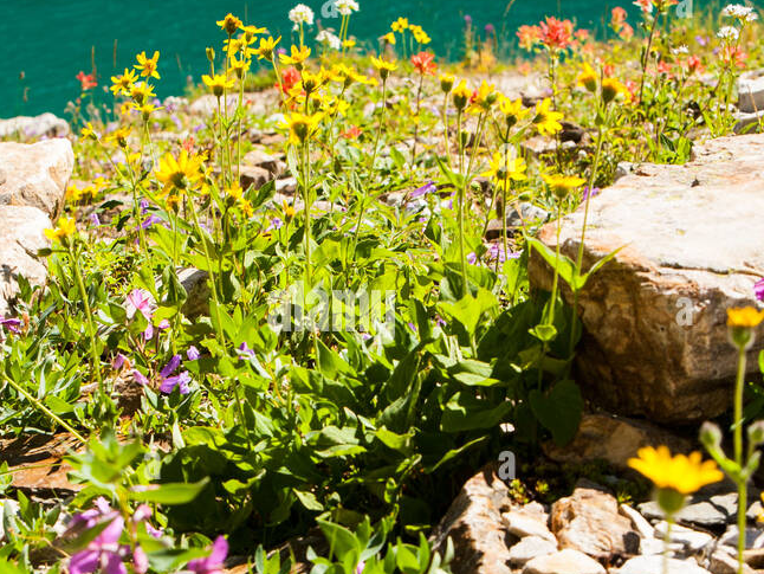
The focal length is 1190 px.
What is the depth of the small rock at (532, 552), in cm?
221.3
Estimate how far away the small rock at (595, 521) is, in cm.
229.7
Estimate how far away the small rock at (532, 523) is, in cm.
230.5
